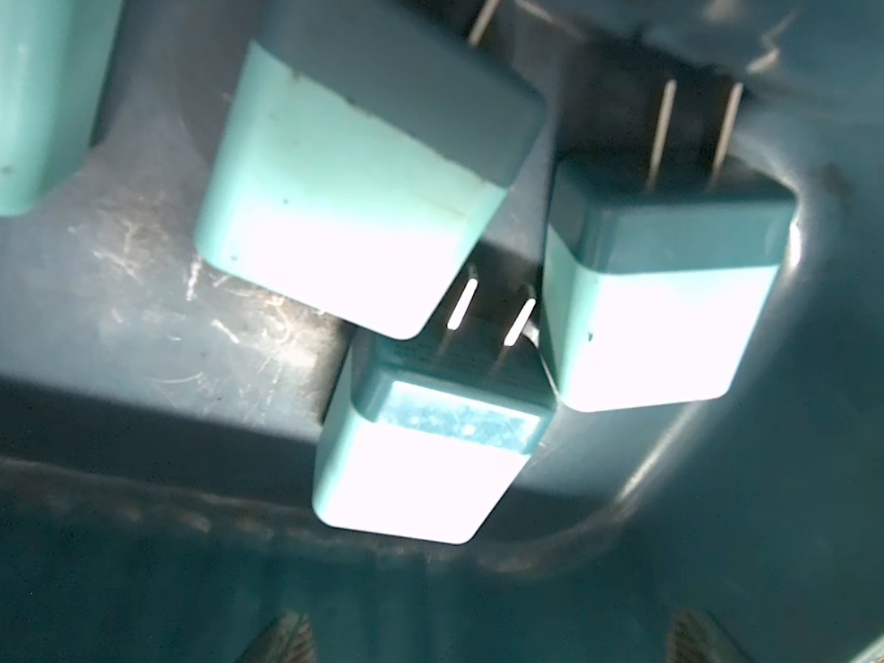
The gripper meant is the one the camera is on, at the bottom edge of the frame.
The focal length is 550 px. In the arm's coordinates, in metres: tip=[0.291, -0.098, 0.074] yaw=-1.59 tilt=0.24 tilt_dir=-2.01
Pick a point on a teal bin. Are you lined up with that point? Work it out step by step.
Teal bin: at (21, 411)
Going straight down, the gripper lands at: (456, 498)
Gap right in the image: about -0.089 m
Gap up in the image: about 0.016 m
Image right, in the arm's axes = (cos(yaw), sin(yaw)) = (cos(-1.59), sin(-1.59)) = (-0.019, -1.000)
Image up, in the arm's axes = (-sin(yaw), cos(yaw)) = (1.000, -0.019)
Move = gap right * image right + gap up * image up = -0.089 * (-0.019, -1.000) + 0.016 * (1.000, -0.019) = (0.018, 0.089) m
Goal = tip + move = (0.291, -0.098) + (0.018, 0.089) = (0.309, -0.009) m
Distance to move = sqrt(0.018^2 + 0.089^2) = 0.091 m
Lined up (within 0.02 m)? 0.091 >= 0.02, so no
